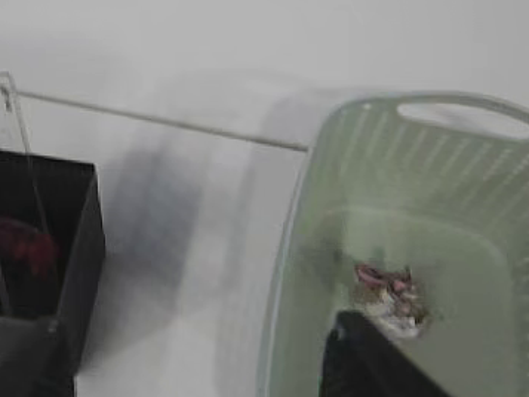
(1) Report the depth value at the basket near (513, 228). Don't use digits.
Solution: Forty centimetres.
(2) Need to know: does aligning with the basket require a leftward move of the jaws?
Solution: No.
